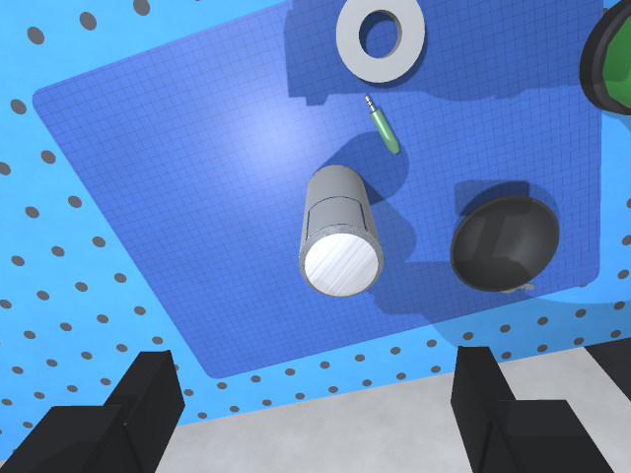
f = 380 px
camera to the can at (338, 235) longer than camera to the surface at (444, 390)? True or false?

False

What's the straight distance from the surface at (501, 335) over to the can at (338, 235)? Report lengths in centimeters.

31

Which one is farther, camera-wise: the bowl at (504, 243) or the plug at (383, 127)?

bowl

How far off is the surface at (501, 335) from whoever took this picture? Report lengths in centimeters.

43

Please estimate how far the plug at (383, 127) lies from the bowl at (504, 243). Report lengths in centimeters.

17

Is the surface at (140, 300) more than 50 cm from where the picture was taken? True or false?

False

